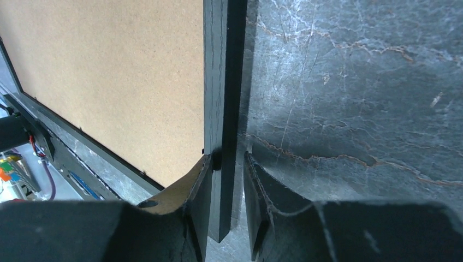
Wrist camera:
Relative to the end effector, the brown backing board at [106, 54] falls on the left.
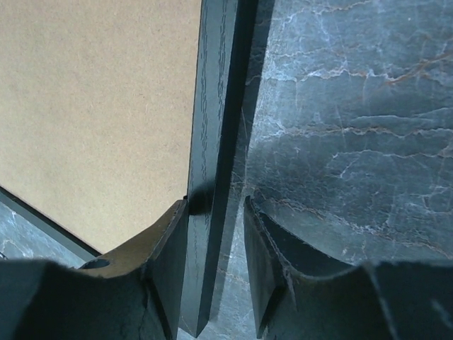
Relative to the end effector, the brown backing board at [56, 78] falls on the left.
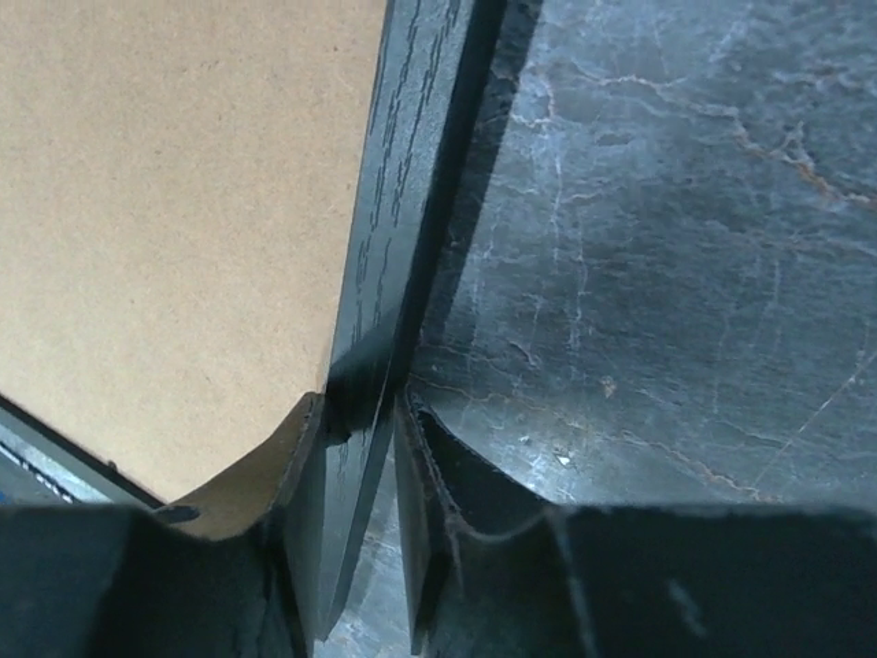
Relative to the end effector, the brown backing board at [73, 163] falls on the left.
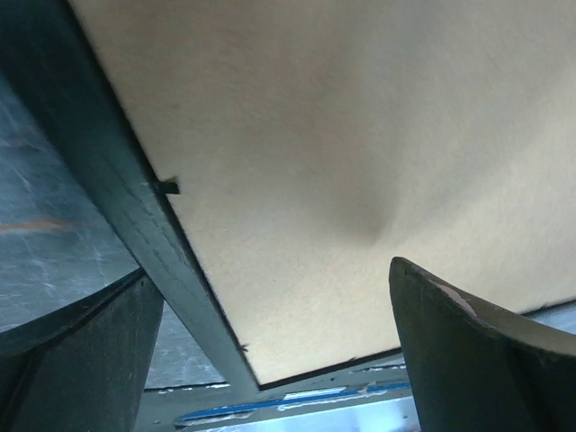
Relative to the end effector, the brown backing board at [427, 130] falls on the right.
